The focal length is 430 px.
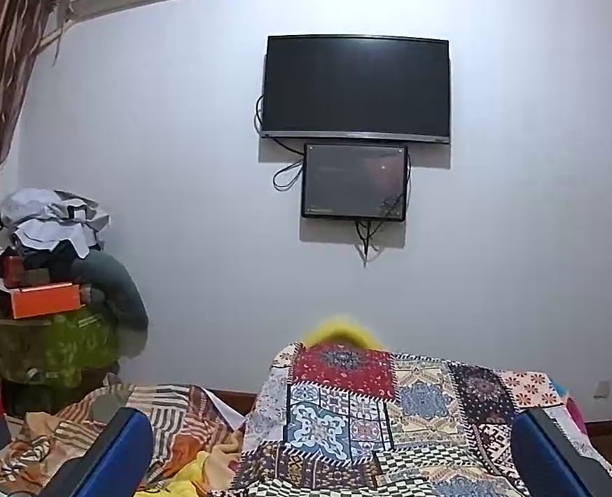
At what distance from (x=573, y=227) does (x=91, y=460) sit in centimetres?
191.8

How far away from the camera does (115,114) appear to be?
5.886 feet

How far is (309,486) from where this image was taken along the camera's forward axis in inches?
23.96

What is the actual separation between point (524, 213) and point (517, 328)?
490mm

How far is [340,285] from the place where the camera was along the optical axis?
67.95 inches

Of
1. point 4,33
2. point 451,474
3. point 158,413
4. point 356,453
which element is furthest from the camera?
point 4,33

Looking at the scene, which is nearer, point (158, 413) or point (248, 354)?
point (158, 413)

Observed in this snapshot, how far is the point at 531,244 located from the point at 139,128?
1.757 m

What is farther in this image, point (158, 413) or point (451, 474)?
point (158, 413)

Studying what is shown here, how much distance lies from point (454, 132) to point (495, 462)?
4.270 feet

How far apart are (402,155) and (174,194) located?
0.952 m

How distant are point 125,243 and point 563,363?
2.037 meters

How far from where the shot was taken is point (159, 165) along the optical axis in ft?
5.832

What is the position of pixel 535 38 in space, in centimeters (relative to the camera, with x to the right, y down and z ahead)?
(98.7, -95.9, 155.0)

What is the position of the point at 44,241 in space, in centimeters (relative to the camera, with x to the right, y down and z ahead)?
(-102.9, -4.9, 147.2)

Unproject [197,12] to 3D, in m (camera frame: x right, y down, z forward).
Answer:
(-0.509, -1.094, 1.727)

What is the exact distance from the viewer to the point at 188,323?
1.813 metres

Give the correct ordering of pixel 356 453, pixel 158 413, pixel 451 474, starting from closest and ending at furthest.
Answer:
pixel 451 474
pixel 356 453
pixel 158 413

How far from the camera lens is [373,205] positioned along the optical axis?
1613 millimetres

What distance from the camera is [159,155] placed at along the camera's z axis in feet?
5.826

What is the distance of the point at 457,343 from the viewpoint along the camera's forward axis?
168.6 cm

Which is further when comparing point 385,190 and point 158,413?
point 385,190

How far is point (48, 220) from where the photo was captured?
5.009 feet
